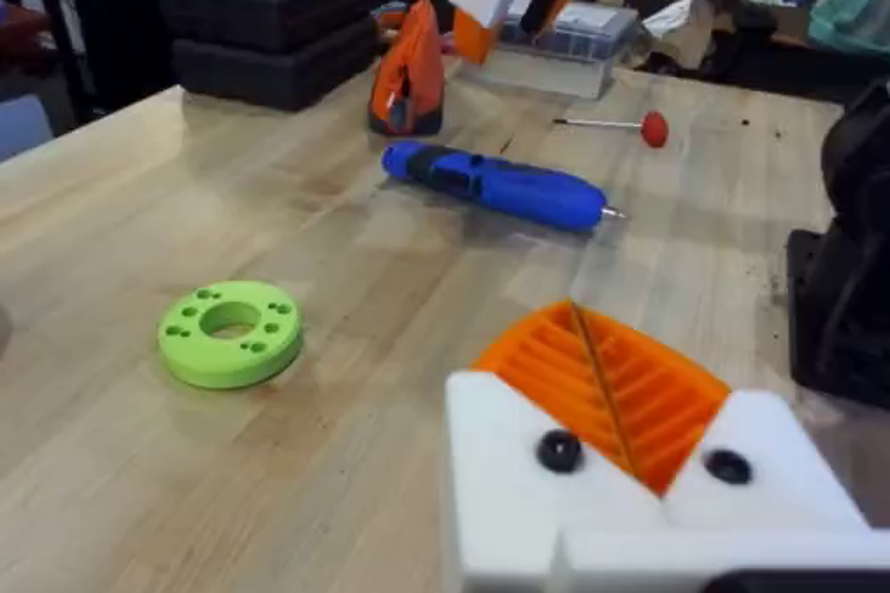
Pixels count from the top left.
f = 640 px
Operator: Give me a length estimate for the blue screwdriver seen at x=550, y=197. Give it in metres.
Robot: 0.221 metres
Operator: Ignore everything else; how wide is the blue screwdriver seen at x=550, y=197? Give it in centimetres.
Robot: 4.2 centimetres
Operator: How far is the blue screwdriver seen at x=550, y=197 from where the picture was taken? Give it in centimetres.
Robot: 52.7 centimetres
